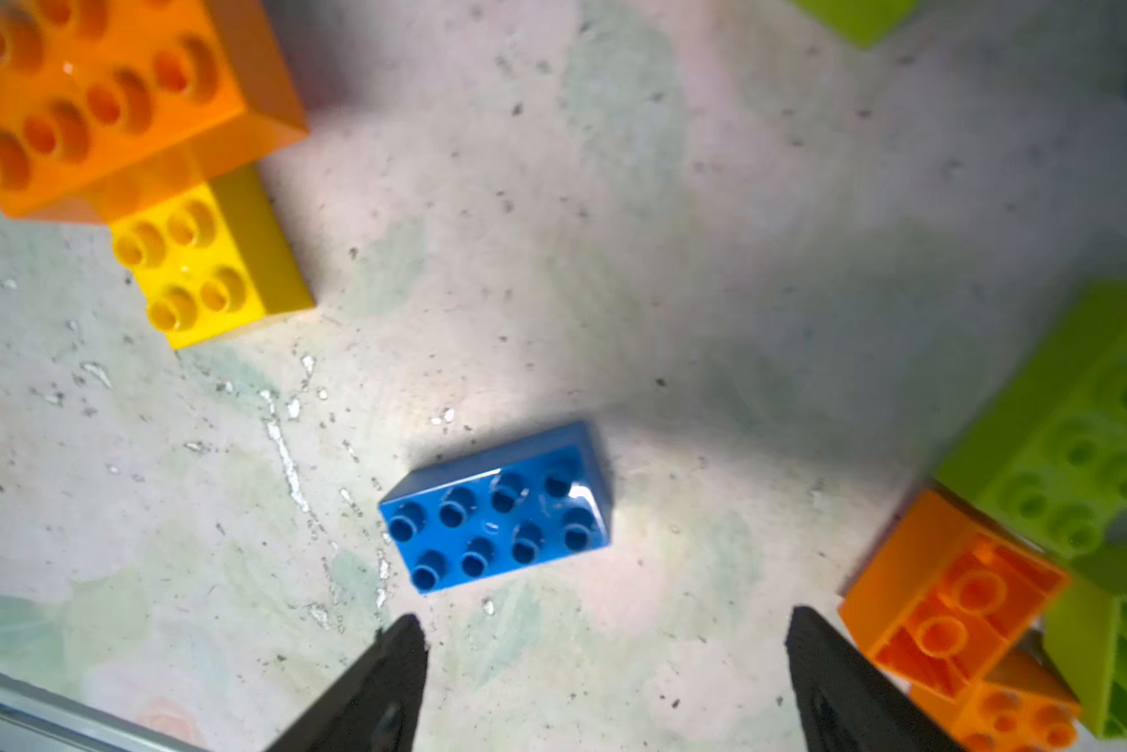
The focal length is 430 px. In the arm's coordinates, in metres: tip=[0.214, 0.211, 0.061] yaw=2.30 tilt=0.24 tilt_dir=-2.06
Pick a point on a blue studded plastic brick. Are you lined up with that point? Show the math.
Blue studded plastic brick: at (485, 515)
Where the gripper would land: (606, 543)
Offset right in the image ≈ -0.035 m
Offset up in the image ≈ 0.007 m
Image right, in the arm's axes = (cos(yaw), sin(yaw)) = (cos(2.30), sin(2.30)) = (-0.666, 0.746)
Image up, in the arm's axes = (-sin(yaw), cos(yaw)) = (-0.746, -0.666)
Move = offset right · image right + offset up · image up = -0.035 · (-0.666, 0.746) + 0.007 · (-0.746, -0.666) = (0.018, -0.031) m
Target = tip + move = (0.214, 0.211) + (0.018, -0.031) = (0.232, 0.180) m
Length of the move = √(0.018² + (-0.031)²) = 0.036 m
Lined up (within 0.02 m)? 0.036 ≥ 0.02, so no
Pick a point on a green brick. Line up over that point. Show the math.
Green brick: at (1066, 448)
Where the gripper would land: (606, 543)
Offset right in the image ≈ 0.116 m
Offset up in the image ≈ 0.032 m
Image right, in the arm's axes = (cos(yaw), sin(yaw)) = (cos(2.30), sin(2.30)) = (-0.666, 0.746)
Image up, in the arm's axes = (-sin(yaw), cos(yaw)) = (-0.746, -0.666)
Move = offset right · image right + offset up · image up = 0.116 · (-0.666, 0.746) + 0.032 · (-0.746, -0.666) = (-0.101, 0.065) m
Target = tip + move = (0.214, 0.211) + (-0.101, 0.065) = (0.113, 0.276) m
Length of the move = √((-0.101)² + 0.065²) = 0.120 m
Lined up to begin with (within 0.02 m)? 0.120 ≥ 0.02, so no
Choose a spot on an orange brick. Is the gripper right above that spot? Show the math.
Orange brick: at (951, 591)
Where the gripper would land: (606, 543)
Offset right in the image ≈ 0.095 m
Offset up in the image ≈ -0.007 m
Image right, in the arm's axes = (cos(yaw), sin(yaw)) = (cos(2.30), sin(2.30)) = (-0.666, 0.746)
Image up, in the arm's axes = (-sin(yaw), cos(yaw)) = (-0.746, -0.666)
Move = offset right · image right + offset up · image up = 0.095 · (-0.666, 0.746) + (-0.007) · (-0.746, -0.666) = (-0.058, 0.076) m
Target = tip + move = (0.214, 0.211) + (-0.058, 0.076) = (0.156, 0.287) m
Length of the move = √((-0.058)² + 0.076²) = 0.096 m
Lined up (within 0.02 m)? 0.096 ≥ 0.02, so no
